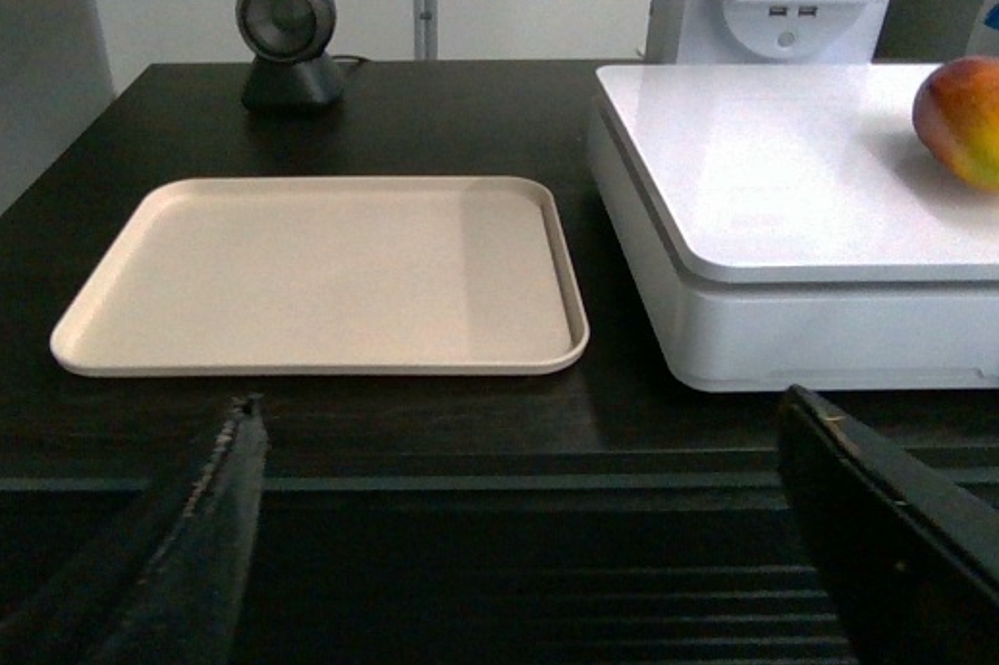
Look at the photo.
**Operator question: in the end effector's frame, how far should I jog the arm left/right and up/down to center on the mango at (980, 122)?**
26.3 centimeters to the right and 7.9 centimeters down

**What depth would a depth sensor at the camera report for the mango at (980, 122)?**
Approximately 39.2 centimeters

